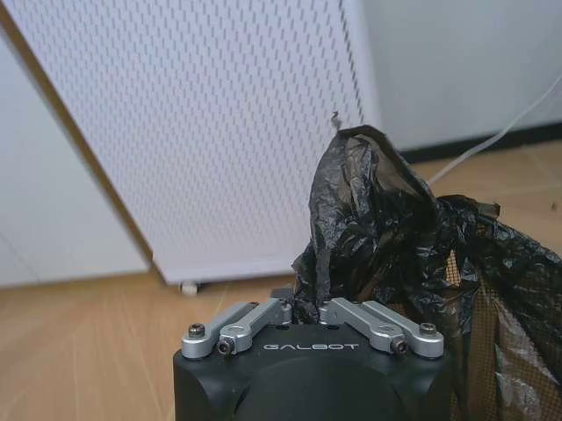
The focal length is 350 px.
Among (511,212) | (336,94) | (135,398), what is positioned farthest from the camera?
(511,212)

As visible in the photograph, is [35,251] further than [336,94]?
Yes

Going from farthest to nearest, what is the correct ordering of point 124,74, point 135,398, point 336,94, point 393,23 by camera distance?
point 393,23 > point 135,398 > point 124,74 > point 336,94

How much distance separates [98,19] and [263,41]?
26.9 centimetres

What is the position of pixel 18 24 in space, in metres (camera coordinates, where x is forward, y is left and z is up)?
(0.577, 0.439, 0.323)

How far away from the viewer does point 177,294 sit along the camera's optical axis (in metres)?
0.907

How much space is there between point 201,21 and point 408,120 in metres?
0.732

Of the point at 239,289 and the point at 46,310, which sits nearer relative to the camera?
the point at 239,289

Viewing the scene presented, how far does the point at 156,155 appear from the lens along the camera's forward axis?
66.2cm

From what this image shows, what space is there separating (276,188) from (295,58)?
229 mm

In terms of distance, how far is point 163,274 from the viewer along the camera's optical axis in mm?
854

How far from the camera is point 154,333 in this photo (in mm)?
807

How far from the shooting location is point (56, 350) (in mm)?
860

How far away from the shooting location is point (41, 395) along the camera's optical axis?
2.456ft

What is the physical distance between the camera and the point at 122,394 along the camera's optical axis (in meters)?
0.686

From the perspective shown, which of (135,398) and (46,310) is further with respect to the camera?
(46,310)

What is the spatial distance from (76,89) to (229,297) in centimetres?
53.5

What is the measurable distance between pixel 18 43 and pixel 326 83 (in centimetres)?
58.0

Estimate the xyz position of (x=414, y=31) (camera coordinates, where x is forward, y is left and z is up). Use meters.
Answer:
(0.912, -0.357, 0.497)

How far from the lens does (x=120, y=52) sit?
0.564 meters

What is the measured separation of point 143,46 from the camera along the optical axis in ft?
1.809

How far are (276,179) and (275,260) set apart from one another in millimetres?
194

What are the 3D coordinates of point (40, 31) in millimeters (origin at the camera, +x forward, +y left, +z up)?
(572, 399, 311)
